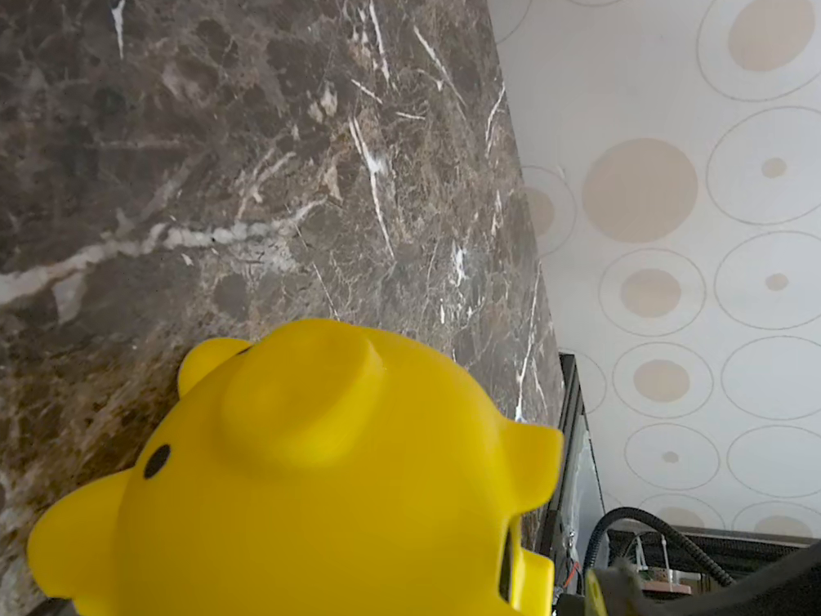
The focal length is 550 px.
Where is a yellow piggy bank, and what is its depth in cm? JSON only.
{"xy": [318, 586], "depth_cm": 9.1}
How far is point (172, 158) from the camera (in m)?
0.17
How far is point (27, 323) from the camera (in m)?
0.13
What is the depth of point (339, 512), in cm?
9.5
